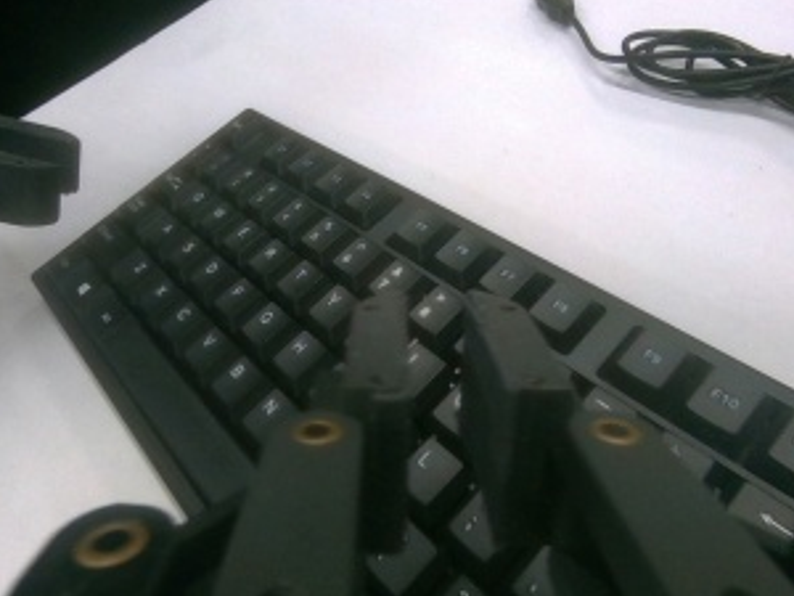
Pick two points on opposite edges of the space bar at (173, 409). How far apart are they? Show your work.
Physical size ~ 1.6 cm
Endpoints: (151, 426), (193, 395)
Size in pixels = sqrt((193 - 151)**2 + (426 - 395)**2) = 52 px
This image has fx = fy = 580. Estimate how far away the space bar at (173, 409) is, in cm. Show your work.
Distance = focal length * physical size / size in pixels = 580 * 1.6 / 52 = 17.8 cm
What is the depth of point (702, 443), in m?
0.135
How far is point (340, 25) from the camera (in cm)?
35.7
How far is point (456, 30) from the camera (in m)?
0.318
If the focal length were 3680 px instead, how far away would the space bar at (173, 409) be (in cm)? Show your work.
Distance = focal length * physical size / size in pixels = 3680 * 1.6 / 52 = 113.2 cm
